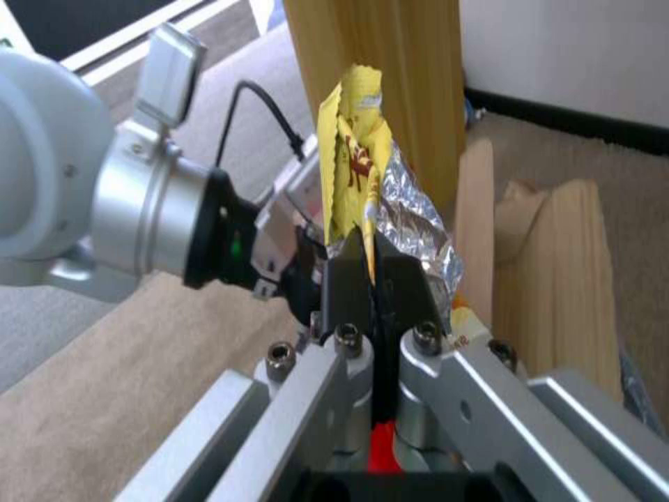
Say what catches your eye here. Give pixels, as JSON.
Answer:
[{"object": "yellow foil wrapper", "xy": [352, 140]}]

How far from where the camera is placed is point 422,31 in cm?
74.5

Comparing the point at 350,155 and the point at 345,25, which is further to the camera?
the point at 345,25

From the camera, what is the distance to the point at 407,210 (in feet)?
0.47

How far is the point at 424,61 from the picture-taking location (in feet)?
2.54

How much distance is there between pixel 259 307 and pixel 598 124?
988 mm

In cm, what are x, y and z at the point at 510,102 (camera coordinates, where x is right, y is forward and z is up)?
(56.3, 108.5, 36.1)

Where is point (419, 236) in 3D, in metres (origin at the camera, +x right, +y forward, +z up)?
(0.035, 0.142, 0.005)

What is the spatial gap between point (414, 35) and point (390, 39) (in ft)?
0.22

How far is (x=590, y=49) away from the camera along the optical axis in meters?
0.84

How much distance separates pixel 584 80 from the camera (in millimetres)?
883

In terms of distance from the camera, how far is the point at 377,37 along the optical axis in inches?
27.05

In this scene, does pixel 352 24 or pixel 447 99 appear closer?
pixel 352 24

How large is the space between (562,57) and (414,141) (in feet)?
1.52

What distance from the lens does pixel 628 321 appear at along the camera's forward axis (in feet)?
2.02

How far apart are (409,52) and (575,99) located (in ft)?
1.73

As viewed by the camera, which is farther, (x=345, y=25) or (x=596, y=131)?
(x=596, y=131)

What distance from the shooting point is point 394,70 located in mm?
735
